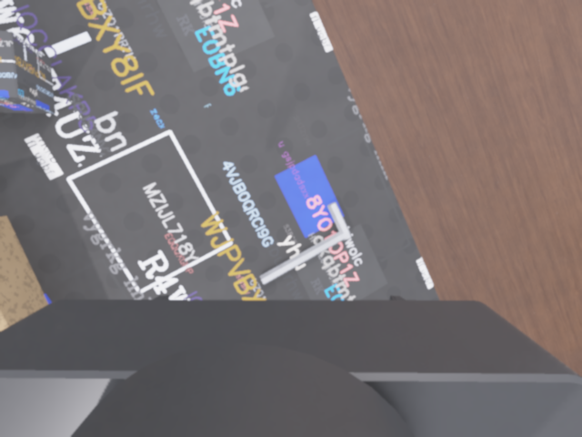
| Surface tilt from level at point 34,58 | 90° |
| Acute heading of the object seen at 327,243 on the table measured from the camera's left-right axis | 27° |
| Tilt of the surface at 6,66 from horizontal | 0° |
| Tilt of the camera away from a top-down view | 14° |
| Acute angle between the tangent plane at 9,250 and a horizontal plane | 90° |
